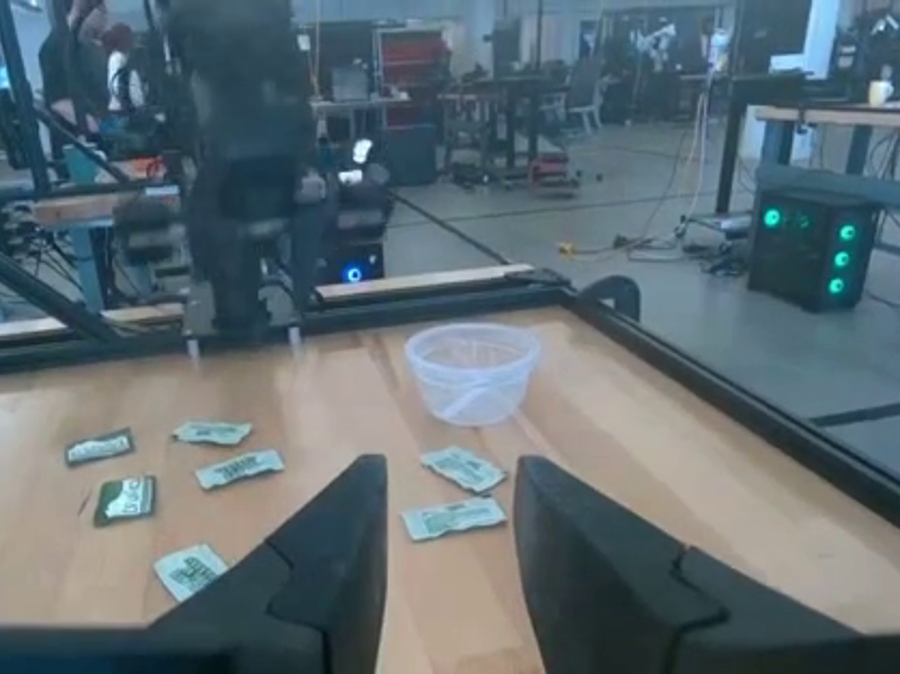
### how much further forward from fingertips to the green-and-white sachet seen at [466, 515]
29 cm

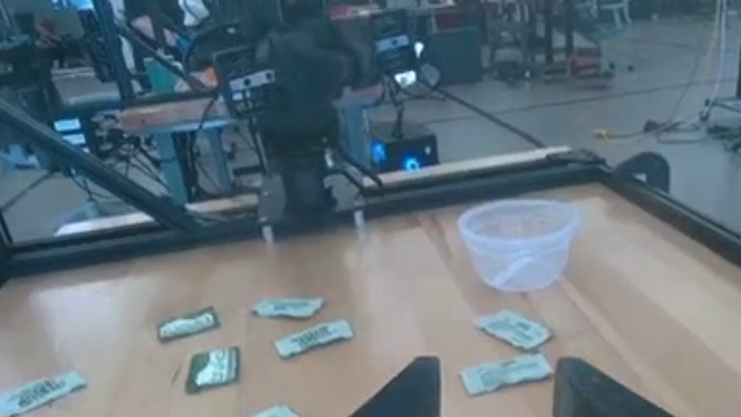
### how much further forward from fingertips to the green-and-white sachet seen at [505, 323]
36 cm

